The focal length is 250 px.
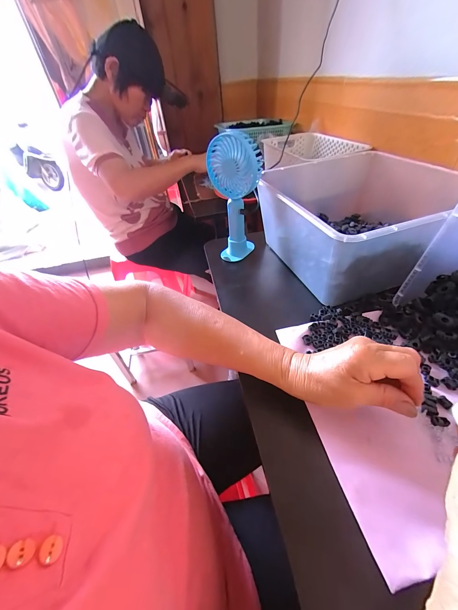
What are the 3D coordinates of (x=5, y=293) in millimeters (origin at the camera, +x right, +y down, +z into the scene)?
(-178, -9, 197)

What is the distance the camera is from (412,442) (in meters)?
0.255

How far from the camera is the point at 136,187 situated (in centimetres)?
82.6

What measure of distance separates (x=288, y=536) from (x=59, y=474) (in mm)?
195

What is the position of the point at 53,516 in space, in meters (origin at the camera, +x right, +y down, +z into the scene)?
(-0.109, 0.131, 0.154)

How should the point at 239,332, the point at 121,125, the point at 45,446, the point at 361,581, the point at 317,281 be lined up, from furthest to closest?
the point at 121,125 → the point at 317,281 → the point at 239,332 → the point at 361,581 → the point at 45,446

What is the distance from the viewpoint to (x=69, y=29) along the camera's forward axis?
1010 millimetres

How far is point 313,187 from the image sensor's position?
2.026 ft

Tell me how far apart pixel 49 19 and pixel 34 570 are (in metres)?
1.736

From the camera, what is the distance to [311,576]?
0.650ft

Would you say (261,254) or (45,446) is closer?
(45,446)

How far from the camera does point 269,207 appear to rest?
462 mm

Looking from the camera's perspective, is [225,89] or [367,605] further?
[225,89]

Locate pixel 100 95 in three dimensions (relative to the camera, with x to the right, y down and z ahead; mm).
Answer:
(-420, -684, 809)

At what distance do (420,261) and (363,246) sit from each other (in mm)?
103

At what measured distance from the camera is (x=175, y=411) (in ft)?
1.504

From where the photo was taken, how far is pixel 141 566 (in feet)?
0.542

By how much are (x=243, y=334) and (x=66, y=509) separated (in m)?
0.210

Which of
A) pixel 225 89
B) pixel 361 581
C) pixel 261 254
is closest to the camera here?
pixel 361 581

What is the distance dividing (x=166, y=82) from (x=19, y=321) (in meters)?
0.929

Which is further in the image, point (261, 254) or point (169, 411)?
point (261, 254)

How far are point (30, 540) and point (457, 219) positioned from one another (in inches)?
18.98

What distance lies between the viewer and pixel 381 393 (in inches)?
9.41
